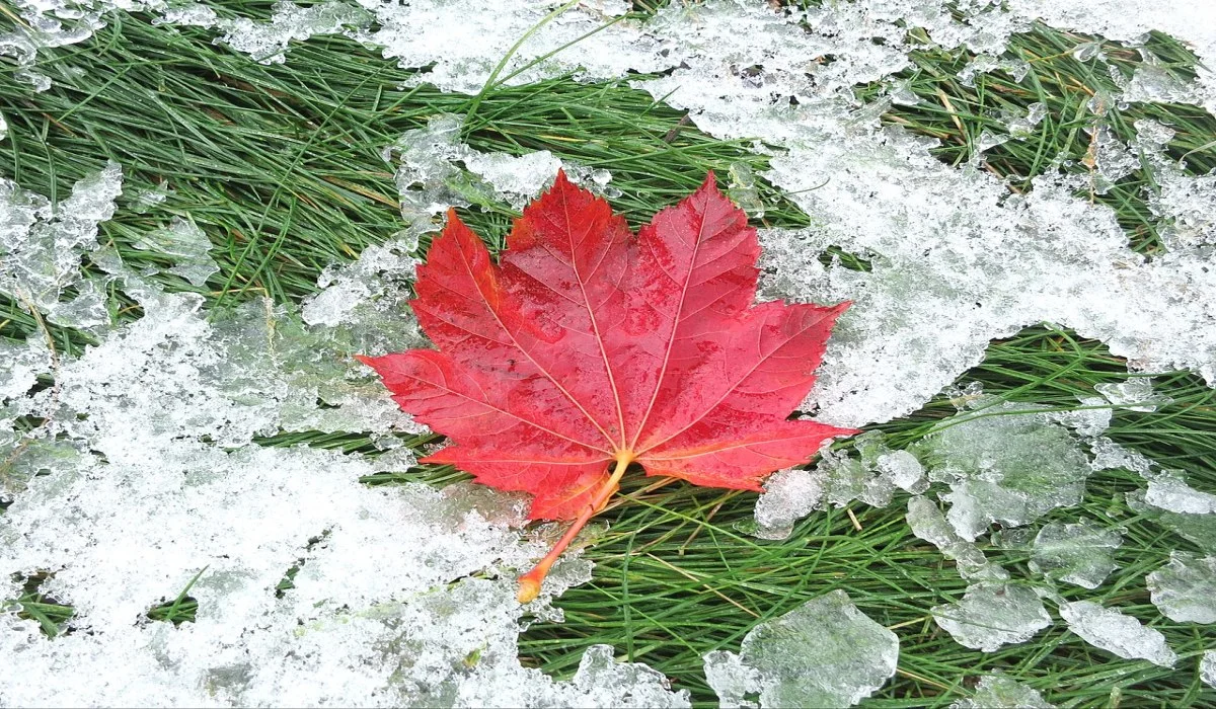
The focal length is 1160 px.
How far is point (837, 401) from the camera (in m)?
0.30
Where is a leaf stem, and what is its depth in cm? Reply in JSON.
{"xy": [573, 532], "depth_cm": 27.4}
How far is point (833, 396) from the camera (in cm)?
30.6
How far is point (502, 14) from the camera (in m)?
0.37
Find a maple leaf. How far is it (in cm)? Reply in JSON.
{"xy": [608, 355], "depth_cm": 27.7}
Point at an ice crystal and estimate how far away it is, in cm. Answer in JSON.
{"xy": [1004, 467], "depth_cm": 29.5}
